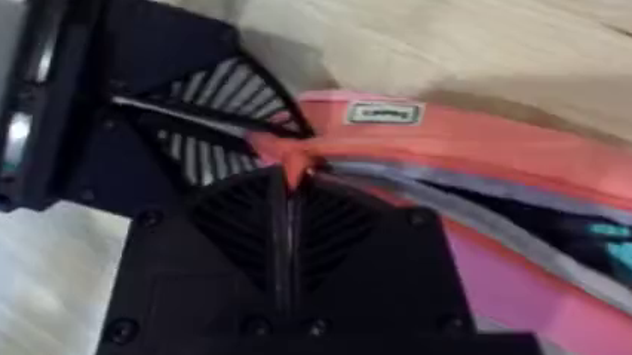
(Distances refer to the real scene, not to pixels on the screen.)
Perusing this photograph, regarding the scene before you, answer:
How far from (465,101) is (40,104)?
0.209m

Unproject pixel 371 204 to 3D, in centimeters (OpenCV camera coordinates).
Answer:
(1.5, 0.7, 15.2)

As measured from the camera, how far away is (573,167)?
8.09 inches

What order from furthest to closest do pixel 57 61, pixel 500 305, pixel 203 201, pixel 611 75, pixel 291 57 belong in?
pixel 291 57
pixel 611 75
pixel 500 305
pixel 57 61
pixel 203 201

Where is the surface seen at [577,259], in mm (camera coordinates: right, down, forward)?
(113, 35, 247)

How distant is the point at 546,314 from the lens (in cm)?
23.2

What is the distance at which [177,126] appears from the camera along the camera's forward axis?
22.9 cm

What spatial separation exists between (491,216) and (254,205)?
112mm

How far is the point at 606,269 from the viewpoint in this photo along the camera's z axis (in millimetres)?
248

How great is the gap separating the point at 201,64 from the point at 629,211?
0.165 m

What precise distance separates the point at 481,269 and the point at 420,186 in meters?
0.041

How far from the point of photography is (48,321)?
14.76 inches

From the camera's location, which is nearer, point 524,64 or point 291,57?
point 524,64

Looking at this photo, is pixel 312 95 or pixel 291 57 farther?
pixel 291 57

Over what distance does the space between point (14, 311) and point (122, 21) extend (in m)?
0.274

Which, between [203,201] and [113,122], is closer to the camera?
[203,201]

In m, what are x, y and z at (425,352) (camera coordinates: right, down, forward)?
(0.020, 0.033, 0.106)

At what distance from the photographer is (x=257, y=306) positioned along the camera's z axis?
121mm

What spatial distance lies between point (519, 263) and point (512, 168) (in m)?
0.039

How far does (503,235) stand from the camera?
22.0 centimetres

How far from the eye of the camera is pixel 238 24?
1.060ft

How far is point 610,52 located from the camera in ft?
0.908

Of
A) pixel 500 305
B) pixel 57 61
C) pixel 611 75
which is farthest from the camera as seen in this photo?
pixel 611 75
